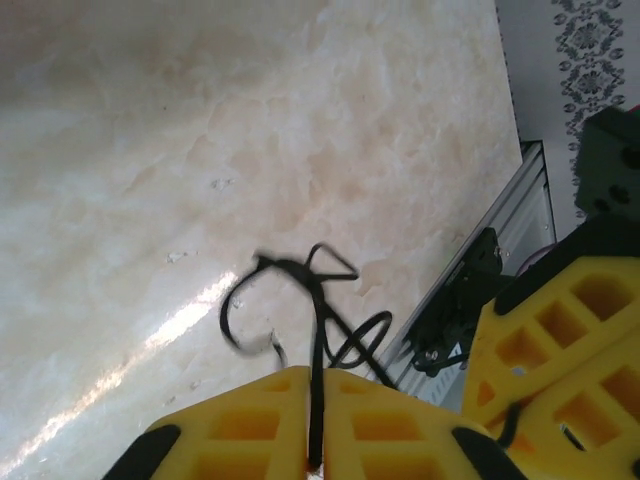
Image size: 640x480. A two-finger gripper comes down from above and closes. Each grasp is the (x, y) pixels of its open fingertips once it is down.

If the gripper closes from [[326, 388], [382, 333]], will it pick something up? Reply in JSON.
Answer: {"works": true}

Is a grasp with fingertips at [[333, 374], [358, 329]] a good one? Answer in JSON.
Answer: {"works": true}

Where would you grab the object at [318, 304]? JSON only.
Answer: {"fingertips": [[329, 380], [376, 281]]}

